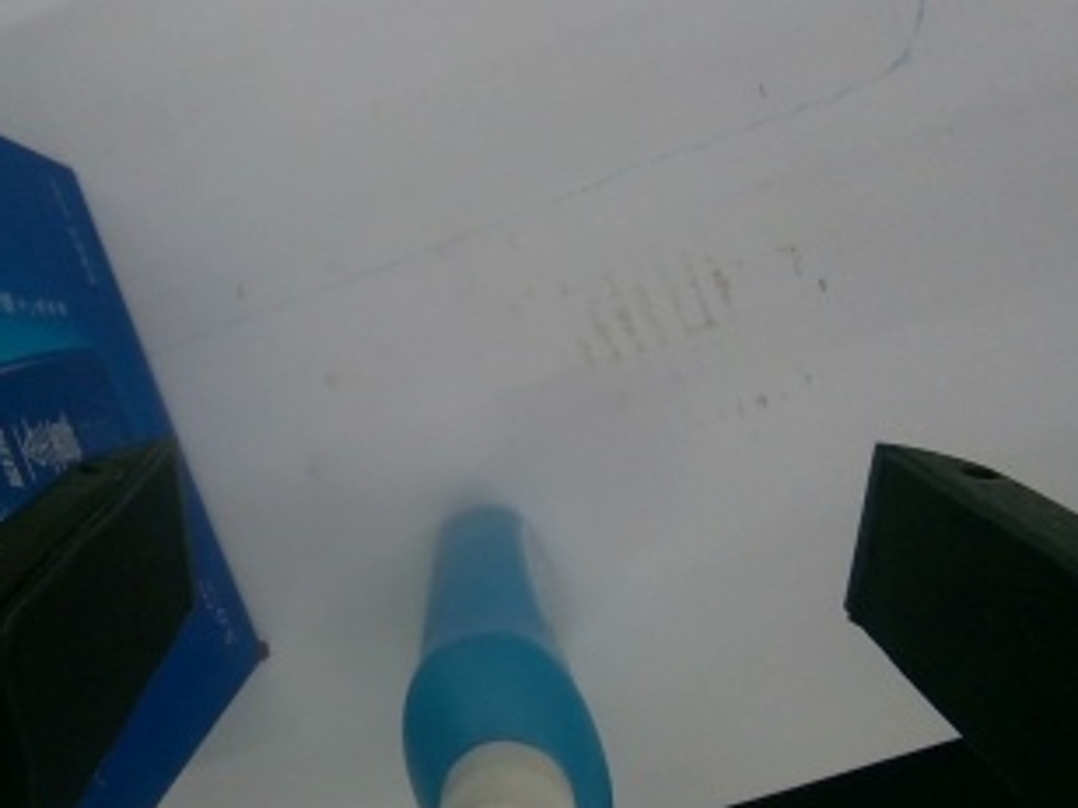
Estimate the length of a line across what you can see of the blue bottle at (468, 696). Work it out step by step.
Real size: about 4.3 cm
Opposite edges: (403, 718), (563, 665)
Size in the image = sqrt((563 - 403)^2 + (718 - 665)^2) = 169 px
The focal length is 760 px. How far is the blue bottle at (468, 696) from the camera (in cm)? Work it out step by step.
Depth = focal length * real size / size in the image = 760 * 4.3 / 169 = 19.3 cm
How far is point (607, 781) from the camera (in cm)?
19.1
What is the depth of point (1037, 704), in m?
0.07
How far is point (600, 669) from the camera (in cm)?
35.7
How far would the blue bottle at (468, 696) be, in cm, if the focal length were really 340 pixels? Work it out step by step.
Depth = focal length * real size / size in the image = 340 * 4.3 / 169 = 8.7 cm
